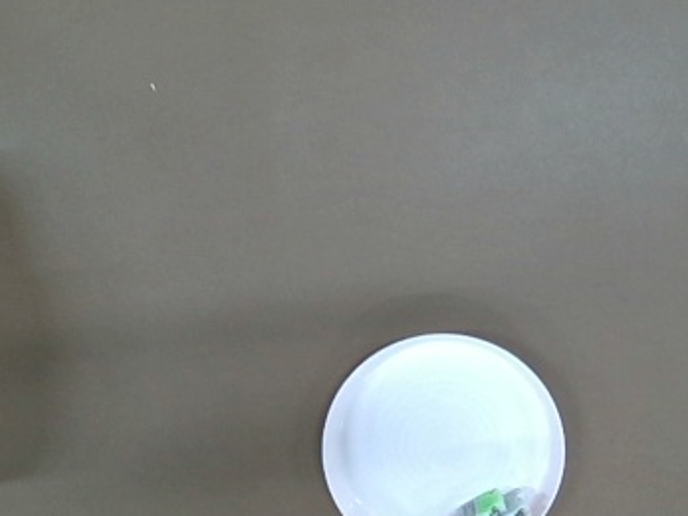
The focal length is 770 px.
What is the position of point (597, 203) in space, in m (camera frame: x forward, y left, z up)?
(0.556, -0.189, 0.041)

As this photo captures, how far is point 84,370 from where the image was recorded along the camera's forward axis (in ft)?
2.046

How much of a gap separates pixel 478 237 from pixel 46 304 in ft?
1.106

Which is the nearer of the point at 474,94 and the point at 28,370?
the point at 474,94

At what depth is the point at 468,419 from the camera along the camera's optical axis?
0.580 metres

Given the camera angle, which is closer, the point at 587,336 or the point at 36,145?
the point at 587,336

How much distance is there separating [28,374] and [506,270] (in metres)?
0.382

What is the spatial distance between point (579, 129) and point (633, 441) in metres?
0.242

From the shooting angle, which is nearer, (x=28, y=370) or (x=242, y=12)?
(x=242, y=12)

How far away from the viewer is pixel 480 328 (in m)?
0.576

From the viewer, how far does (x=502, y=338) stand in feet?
1.883

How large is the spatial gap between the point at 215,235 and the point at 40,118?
0.509 feet

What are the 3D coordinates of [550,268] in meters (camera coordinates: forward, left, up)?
(0.564, -0.156, -0.008)

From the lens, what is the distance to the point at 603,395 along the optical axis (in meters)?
0.566

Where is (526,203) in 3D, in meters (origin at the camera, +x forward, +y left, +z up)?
(0.564, -0.136, 0.040)

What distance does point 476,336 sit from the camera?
577 millimetres

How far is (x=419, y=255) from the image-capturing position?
0.578 m

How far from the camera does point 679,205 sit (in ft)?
1.795

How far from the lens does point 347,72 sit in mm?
576

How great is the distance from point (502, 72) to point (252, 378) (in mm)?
298

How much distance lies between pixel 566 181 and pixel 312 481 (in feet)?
0.998
